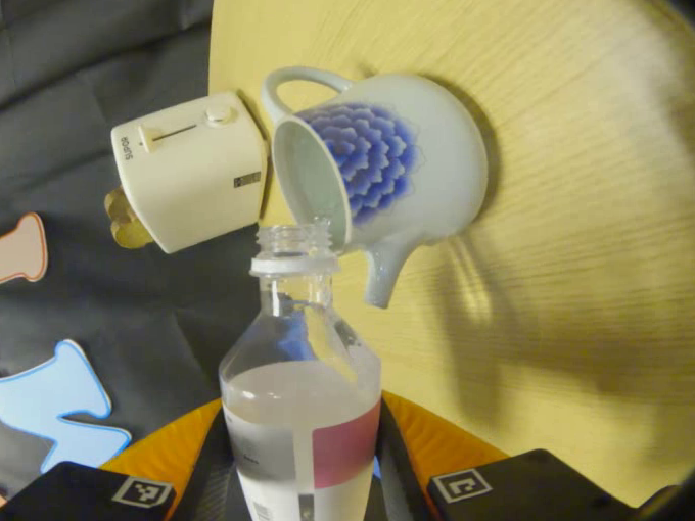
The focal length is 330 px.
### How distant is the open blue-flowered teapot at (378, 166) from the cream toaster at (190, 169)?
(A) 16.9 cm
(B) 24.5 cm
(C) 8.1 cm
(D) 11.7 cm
(B)

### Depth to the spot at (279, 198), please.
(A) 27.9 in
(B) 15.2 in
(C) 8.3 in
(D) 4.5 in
(B)

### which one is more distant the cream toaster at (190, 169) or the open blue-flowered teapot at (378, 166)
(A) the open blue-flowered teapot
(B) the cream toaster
(B)

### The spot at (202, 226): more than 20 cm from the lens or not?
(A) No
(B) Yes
(B)

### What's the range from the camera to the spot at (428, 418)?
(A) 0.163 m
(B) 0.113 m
(B)

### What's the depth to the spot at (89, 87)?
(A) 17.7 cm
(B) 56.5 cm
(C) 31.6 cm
(C)

